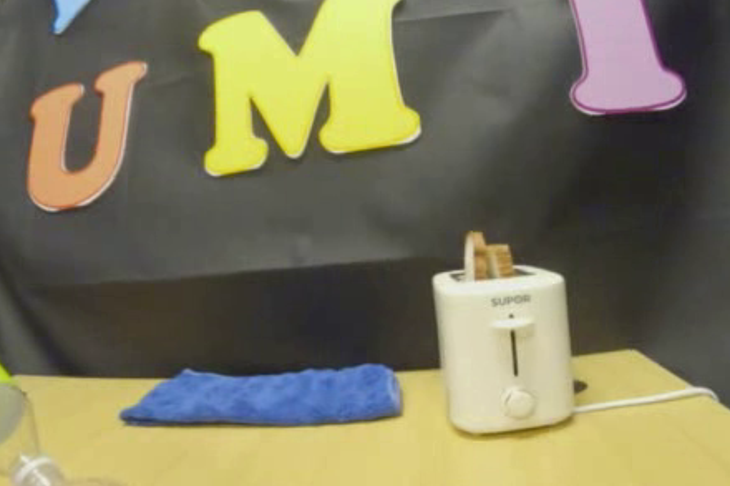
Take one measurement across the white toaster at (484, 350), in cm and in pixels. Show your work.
True span ≈ 12.2 cm
Edge pixels: (439, 355), (570, 341)
Apparent span = √((570 − 439)² + (355 − 341)²) = 132 px
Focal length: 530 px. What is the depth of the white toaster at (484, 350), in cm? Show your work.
Distance from the camera = focal length × true span / apparent span = 530 × 12.2 / 132 = 49.0 cm
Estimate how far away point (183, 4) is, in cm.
77.1
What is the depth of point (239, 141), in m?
0.759
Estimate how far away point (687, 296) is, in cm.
63.4
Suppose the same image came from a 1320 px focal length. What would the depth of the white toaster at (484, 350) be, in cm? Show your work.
Distance from the camera = focal length × true span / apparent span = 1320 × 12.2 / 132 = 122.0 cm
